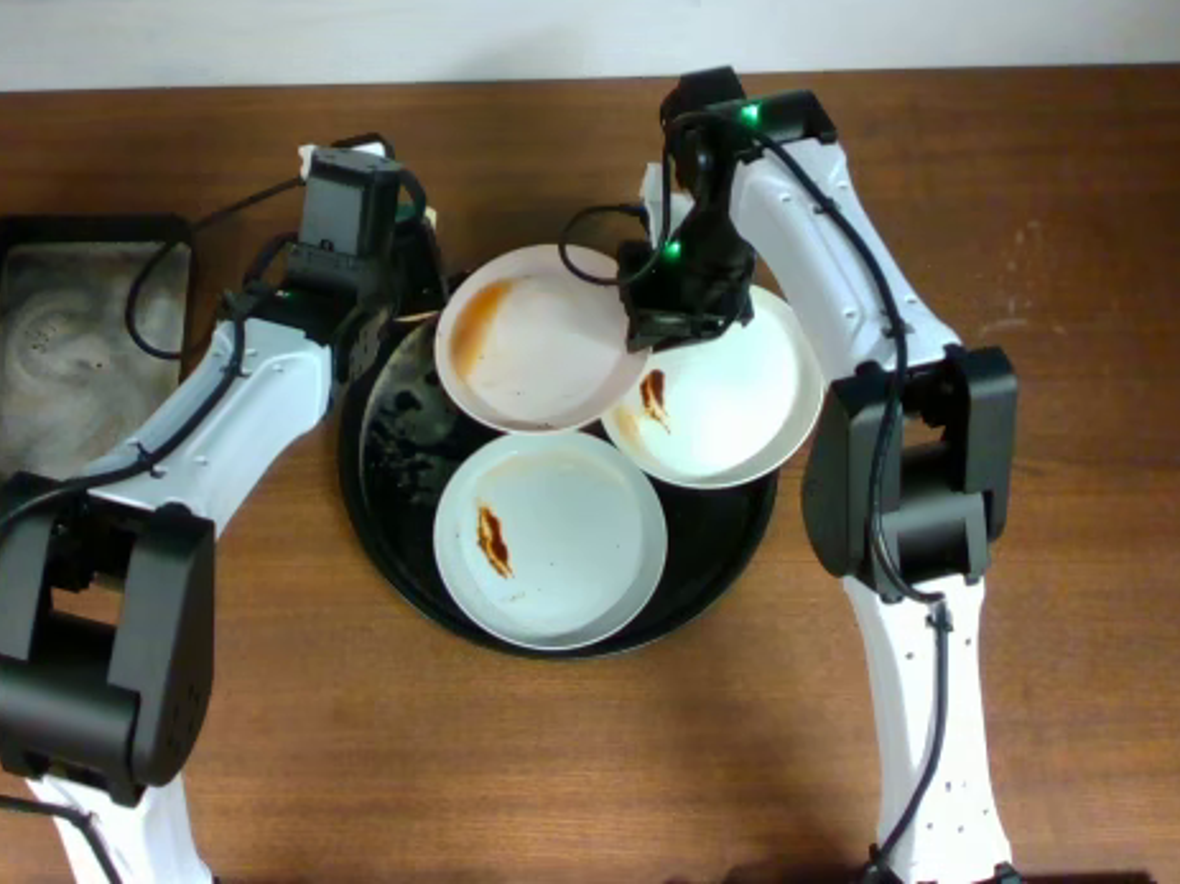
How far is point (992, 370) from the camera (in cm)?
58.8
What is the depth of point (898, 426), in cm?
58.7
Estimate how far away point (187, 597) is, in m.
0.480
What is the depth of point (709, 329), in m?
0.890
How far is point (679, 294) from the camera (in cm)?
85.8
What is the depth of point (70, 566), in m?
0.529
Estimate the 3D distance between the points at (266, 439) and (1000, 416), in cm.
37.6
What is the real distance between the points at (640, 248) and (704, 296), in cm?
6.4
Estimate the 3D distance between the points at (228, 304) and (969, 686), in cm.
46.7
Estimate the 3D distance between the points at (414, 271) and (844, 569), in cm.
36.8
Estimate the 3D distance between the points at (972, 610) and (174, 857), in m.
0.453
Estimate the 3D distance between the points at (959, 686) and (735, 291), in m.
0.354
